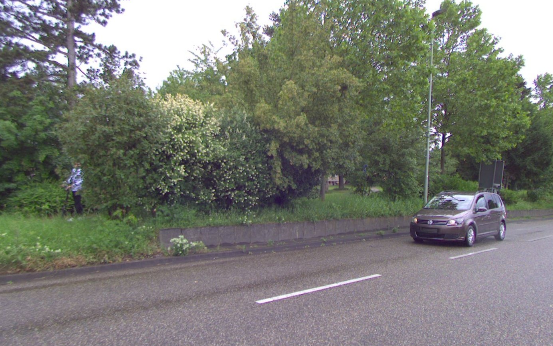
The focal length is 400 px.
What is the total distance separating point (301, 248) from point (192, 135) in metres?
3.98

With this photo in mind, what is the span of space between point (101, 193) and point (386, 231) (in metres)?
9.36

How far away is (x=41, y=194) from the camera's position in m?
14.5

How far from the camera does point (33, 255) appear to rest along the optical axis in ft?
22.2

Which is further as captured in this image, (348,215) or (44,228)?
(348,215)

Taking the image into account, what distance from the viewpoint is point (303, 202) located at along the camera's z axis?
43.2ft

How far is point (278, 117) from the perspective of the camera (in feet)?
39.0

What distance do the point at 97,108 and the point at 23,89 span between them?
385 inches

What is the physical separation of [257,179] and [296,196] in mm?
2581

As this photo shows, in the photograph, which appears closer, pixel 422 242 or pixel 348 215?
pixel 422 242

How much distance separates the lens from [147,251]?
318 inches

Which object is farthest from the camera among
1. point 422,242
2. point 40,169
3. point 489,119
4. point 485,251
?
point 489,119

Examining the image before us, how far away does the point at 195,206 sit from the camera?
10316 millimetres

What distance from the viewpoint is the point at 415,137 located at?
16535 millimetres

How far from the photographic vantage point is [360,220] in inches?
532

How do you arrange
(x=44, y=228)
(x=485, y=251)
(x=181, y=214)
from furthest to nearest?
(x=485, y=251), (x=181, y=214), (x=44, y=228)

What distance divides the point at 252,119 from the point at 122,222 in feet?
14.7

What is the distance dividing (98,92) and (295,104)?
5463mm

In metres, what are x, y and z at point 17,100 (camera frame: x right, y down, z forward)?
(-10.03, -2.69, 15.30)

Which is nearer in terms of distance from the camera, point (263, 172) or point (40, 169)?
point (263, 172)

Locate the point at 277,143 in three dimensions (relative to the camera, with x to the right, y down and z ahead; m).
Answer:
(0.02, -0.75, 10.54)

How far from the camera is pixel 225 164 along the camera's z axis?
10218mm

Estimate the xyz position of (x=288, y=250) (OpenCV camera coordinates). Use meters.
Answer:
(0.31, 1.91, 10.12)
